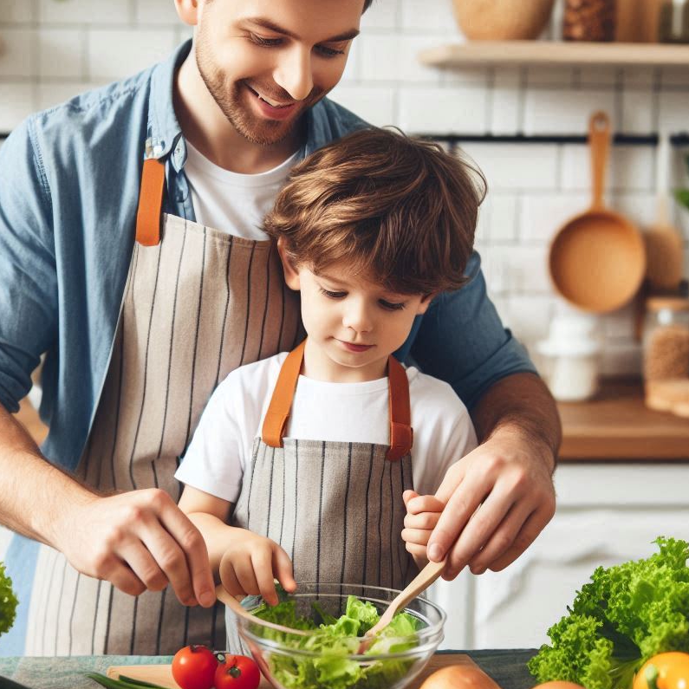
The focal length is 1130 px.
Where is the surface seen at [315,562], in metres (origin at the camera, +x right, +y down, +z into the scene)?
(-0.04, 0.29, 1.48)

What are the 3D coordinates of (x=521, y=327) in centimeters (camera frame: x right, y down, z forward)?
(46, -5, 297)

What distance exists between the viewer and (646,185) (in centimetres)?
298

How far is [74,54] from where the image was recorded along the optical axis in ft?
9.00

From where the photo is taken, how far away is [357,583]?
1495 millimetres

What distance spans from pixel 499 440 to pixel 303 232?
1.17 ft

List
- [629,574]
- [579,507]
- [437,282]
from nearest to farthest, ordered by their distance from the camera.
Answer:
[629,574] → [437,282] → [579,507]

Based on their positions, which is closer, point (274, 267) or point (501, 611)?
point (274, 267)

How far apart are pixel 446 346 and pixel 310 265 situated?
0.35 meters

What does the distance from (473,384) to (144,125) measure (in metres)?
0.61

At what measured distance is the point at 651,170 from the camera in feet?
9.76

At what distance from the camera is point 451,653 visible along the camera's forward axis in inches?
53.0

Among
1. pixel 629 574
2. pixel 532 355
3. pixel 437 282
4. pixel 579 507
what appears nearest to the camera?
pixel 629 574

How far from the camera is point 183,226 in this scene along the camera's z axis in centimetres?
156

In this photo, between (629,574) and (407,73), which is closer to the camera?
(629,574)

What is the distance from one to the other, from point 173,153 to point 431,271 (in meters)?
0.41

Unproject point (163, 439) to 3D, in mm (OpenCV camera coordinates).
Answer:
(-253, 133, 1577)

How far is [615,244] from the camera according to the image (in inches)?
116

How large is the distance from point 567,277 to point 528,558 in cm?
81

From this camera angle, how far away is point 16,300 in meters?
1.51

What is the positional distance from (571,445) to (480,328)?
797mm

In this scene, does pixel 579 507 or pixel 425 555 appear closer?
pixel 425 555

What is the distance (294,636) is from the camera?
3.71 feet
